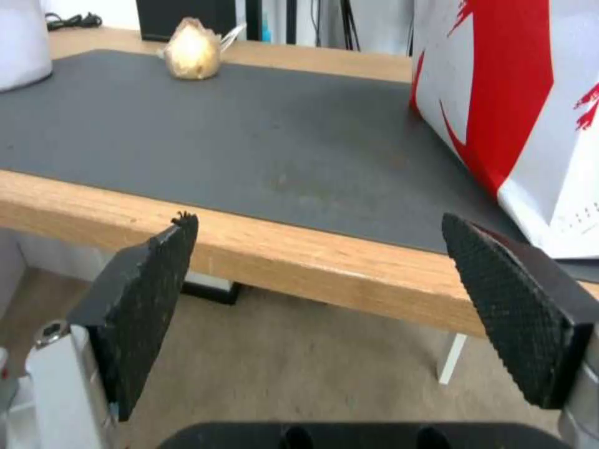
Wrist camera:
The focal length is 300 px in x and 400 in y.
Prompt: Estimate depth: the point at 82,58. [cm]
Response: 58.1cm or so.

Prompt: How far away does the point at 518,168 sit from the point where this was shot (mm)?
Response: It's 222mm away.

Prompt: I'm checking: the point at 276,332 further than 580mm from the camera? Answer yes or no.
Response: yes

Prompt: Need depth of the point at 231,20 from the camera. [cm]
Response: It's roughly 77.1cm from the lens.

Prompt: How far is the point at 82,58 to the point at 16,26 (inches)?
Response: Best guess: 7.6in.

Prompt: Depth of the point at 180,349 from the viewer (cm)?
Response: Somewhere near 110.5cm.

